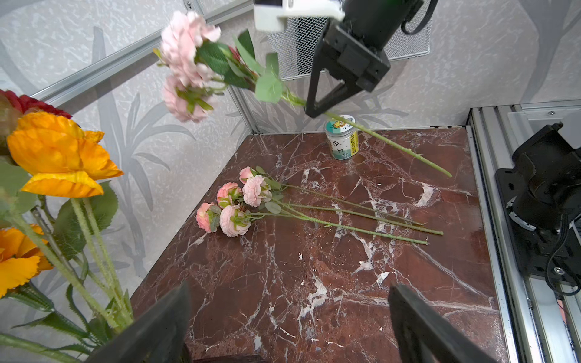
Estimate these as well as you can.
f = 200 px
3D distance between the small jar located at (342,136) and the stem located at (299,206) (meters) = 0.200
required jaw opening for the small jar located at (342,136) (meters) = 0.081
